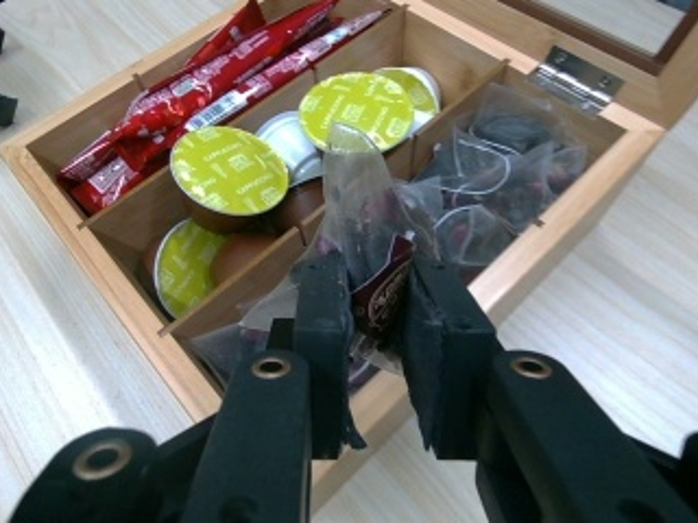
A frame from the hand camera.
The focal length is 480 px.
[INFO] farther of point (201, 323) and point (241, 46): point (241, 46)
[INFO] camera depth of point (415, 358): 89 mm
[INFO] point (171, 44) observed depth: 265 mm
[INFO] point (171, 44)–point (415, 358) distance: 253 mm
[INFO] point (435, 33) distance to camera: 265 mm
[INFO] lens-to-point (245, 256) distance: 215 mm
